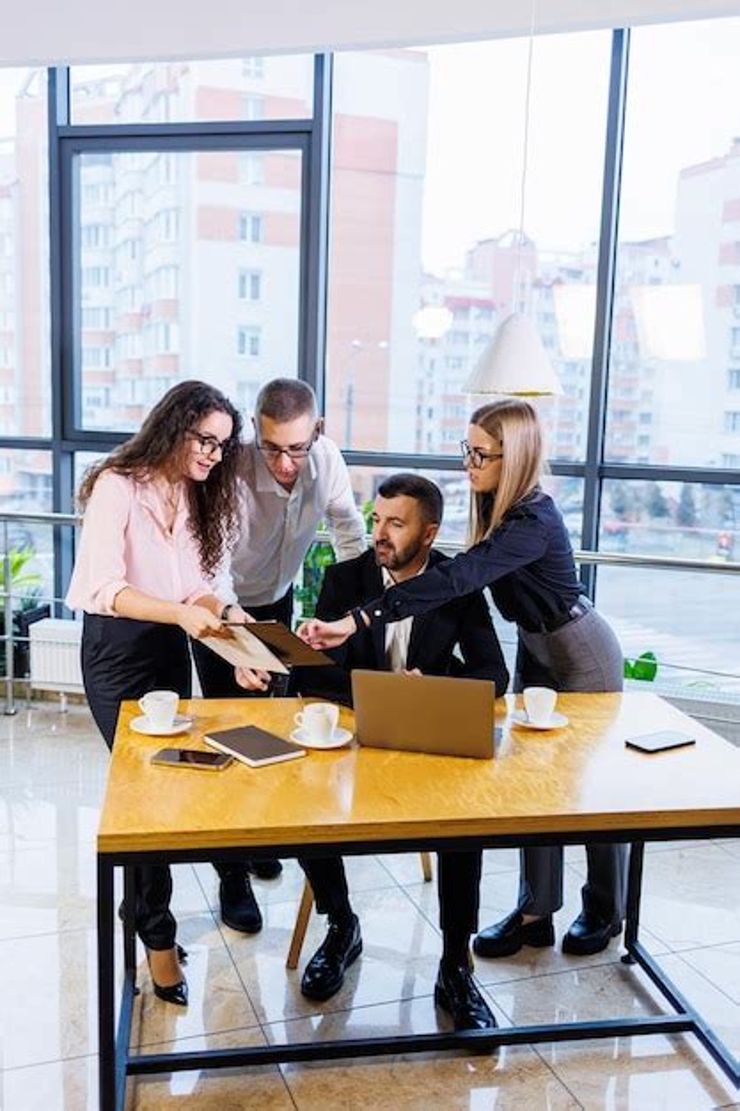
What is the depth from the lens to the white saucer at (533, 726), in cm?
226.6
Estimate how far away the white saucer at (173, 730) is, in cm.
215.2
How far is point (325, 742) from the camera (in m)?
2.096
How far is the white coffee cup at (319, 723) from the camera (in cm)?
208.6
